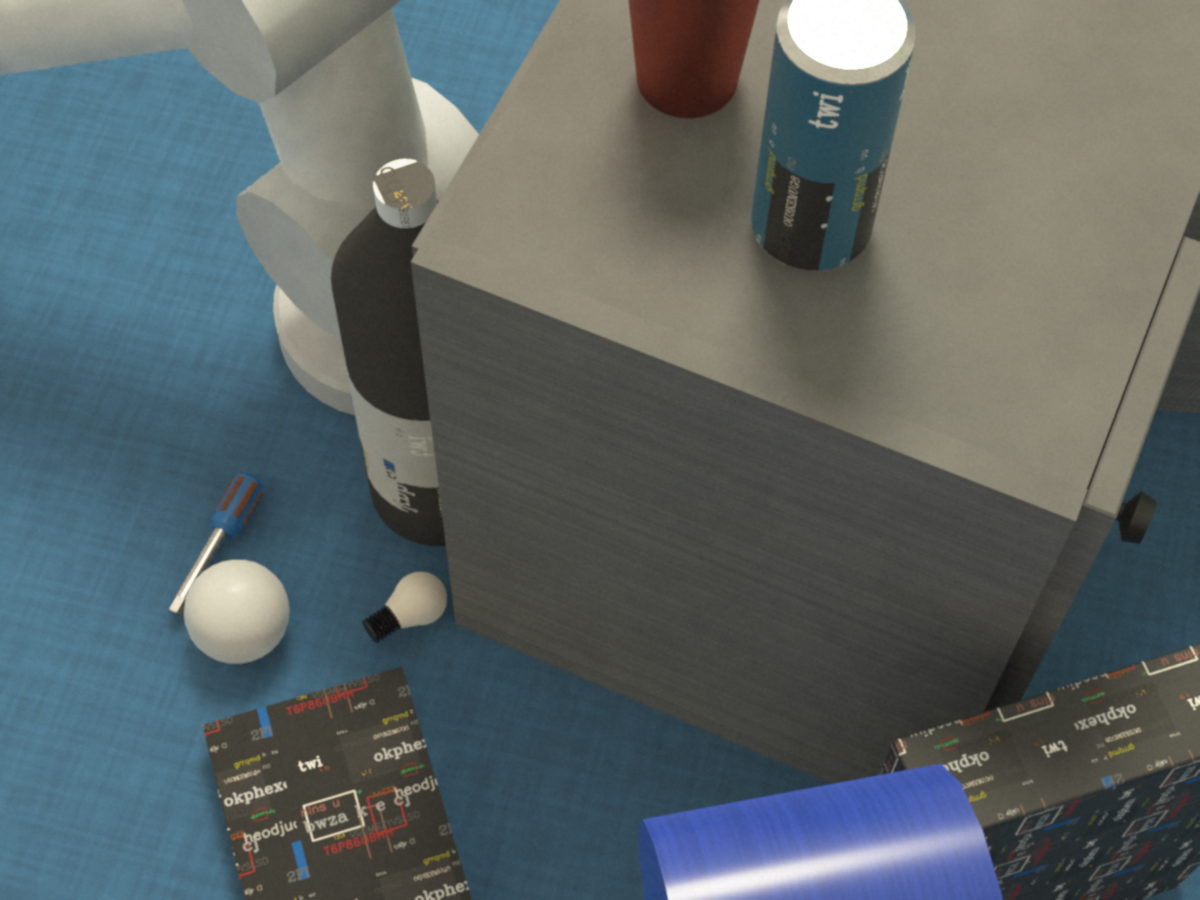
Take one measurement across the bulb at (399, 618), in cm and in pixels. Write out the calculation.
Actual size ≈ 5.2 cm
Opposite edges: (376, 642), (438, 580)
Size in pixels = √((438 − 376)² + (642 − 580)²) = 88 px
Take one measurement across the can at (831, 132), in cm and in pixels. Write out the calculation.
Actual size ≈ 5.2 cm
Opposite edges: (763, 123), (892, 141)
Size in pixels = √((892 − 763)² + (141 − 123)²) = 130 px
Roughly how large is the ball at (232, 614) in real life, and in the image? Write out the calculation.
Actual size ≈ 6.0 cm
Opposite edges: (199, 648), (273, 574)
Size in pixels = √((273 − 199)² + (648 − 574)²) = 105 px
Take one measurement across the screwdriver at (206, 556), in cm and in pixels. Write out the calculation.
Actual size ≈ 10.0 cm
Opposite edges: (172, 615), (254, 475)
Size in pixels = √((254 − 172)² + (615 − 475)²) = 162 px
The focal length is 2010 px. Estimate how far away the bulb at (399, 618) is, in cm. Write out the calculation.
Distance from the camera = focal length × actual size / size in pixels = 2010 × 5.2 / 88 = 118.8 cm
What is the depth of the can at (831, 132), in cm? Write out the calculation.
Distance from the camera = focal length × actual size / size in pixels = 2010 × 5.2 / 130 = 80.4 cm
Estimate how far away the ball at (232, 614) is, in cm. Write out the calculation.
Distance from the camera = focal length × actual size / size in pixels = 2010 × 6.0 / 105 = 114.9 cm
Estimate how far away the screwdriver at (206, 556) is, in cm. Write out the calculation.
Distance from the camera = focal length × actual size / size in pixels = 2010 × 10.0 / 162 = 124.1 cm
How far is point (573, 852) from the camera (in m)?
1.14
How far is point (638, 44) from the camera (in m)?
0.88
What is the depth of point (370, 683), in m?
1.16
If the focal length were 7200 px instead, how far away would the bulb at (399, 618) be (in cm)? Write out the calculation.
Distance from the camera = focal length × actual size / size in pixels = 7200 × 5.2 / 88 = 425.5 cm
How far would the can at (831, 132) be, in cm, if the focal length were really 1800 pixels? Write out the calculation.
Distance from the camera = focal length × actual size / size in pixels = 1800 × 5.2 / 130 = 72.0 cm
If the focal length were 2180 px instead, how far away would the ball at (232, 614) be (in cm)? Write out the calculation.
Distance from the camera = focal length × actual size / size in pixels = 2180 × 6.0 / 105 = 124.6 cm
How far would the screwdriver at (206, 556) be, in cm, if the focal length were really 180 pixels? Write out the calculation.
Distance from the camera = focal length × actual size / size in pixels = 180 × 10.0 / 162 = 11.1 cm
